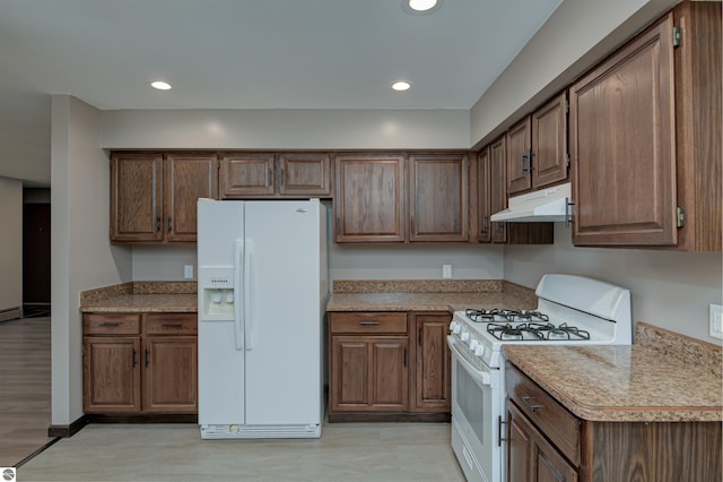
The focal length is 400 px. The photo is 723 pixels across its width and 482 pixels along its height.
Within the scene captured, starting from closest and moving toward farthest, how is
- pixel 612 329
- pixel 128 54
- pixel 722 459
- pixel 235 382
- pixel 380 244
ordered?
pixel 722 459
pixel 612 329
pixel 128 54
pixel 235 382
pixel 380 244

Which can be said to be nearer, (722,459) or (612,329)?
(722,459)

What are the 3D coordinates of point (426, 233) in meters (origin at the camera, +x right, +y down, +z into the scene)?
(0.54, -0.06, 3.35)

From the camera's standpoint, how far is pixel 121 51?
2.29 metres

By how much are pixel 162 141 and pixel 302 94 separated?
1.26m

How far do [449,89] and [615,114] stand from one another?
149 cm

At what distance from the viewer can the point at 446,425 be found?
2.98m

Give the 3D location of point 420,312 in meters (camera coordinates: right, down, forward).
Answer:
(0.44, 0.53, 3.00)

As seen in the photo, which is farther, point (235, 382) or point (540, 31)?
point (235, 382)

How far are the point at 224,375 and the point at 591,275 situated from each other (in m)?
2.42

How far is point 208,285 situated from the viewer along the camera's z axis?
2779 millimetres

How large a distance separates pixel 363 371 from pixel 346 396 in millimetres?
224

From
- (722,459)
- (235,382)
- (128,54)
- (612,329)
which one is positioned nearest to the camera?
(722,459)

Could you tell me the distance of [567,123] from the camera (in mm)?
1938

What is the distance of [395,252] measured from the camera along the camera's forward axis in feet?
12.1

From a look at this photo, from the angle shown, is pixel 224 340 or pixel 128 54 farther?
pixel 224 340

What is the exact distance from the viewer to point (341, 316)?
9.81ft

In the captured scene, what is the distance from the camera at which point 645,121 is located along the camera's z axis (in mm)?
1378

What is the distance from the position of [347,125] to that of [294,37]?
1.17m

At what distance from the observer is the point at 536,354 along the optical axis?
5.43 ft

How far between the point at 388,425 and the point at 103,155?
10.2 ft

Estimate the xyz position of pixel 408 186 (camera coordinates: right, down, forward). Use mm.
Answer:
(387, -453, 3336)

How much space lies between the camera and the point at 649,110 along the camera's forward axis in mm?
1363
